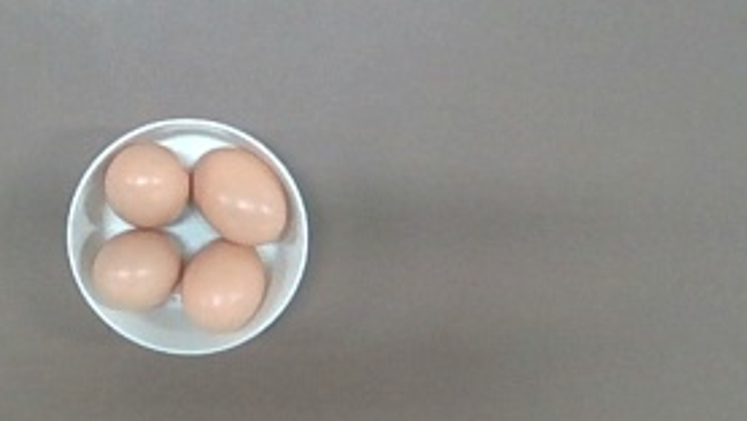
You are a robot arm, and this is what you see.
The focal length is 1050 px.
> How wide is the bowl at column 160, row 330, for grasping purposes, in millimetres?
119
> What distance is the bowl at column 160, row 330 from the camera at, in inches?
20.9
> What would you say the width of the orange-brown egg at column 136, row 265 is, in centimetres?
4.3
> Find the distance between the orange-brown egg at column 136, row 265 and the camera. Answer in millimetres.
518
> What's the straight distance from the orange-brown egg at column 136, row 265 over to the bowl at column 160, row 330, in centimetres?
3.8
